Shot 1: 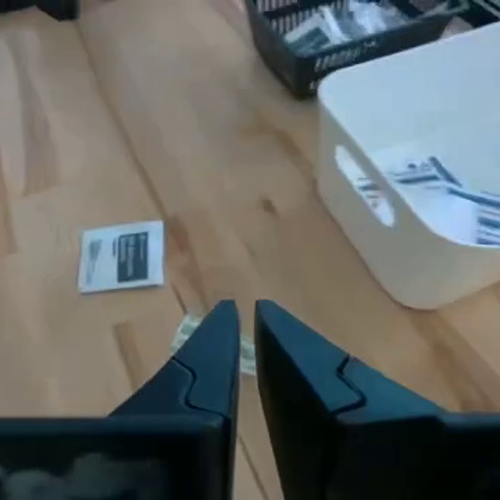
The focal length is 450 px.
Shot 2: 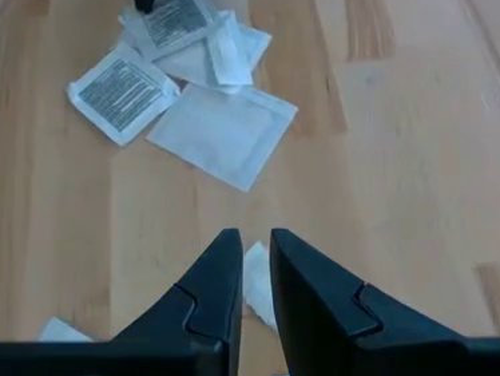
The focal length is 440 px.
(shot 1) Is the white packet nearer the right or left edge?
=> left
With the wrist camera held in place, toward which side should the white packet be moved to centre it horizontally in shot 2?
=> right
